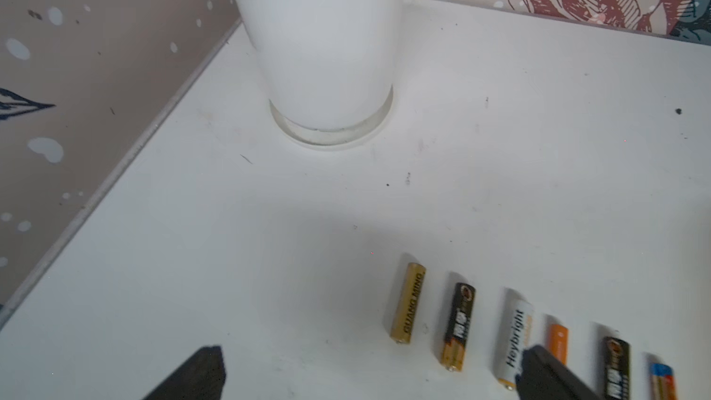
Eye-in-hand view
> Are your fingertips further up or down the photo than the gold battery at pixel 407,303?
Down.
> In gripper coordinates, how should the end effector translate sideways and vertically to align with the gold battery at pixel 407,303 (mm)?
Right by 22 millimeters, down by 75 millimeters.
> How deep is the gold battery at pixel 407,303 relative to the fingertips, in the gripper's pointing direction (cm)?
9.0 centimeters.
